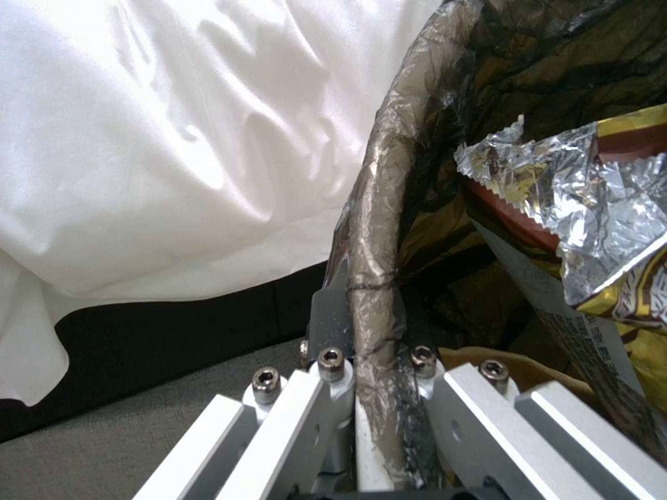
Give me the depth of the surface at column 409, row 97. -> Depth: 4 in.
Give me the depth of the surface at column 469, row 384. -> Depth: 3 in.
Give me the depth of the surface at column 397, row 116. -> Depth: 4 in.
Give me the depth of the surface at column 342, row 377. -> Depth: 4 in.
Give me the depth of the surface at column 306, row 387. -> Depth: 3 in.
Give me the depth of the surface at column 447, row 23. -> Depth: 5 in.
